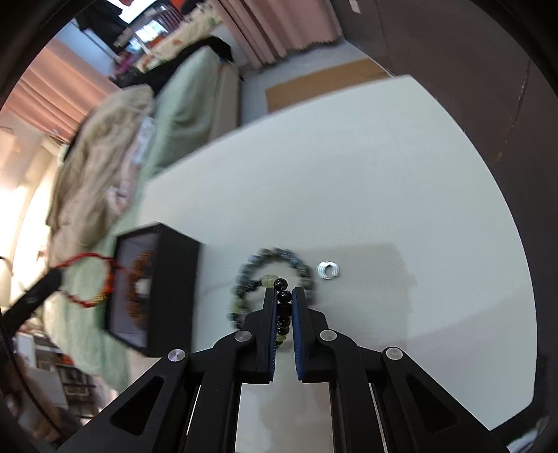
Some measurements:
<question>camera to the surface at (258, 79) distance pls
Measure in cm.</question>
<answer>115.9cm</answer>
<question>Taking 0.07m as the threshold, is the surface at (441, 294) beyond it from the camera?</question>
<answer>yep</answer>
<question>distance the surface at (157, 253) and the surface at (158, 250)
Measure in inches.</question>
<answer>0.1in</answer>
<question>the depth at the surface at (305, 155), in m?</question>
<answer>0.196m</answer>
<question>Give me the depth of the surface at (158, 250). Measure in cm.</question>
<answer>16.1cm</answer>
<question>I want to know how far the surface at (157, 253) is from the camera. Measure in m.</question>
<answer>0.160m</answer>
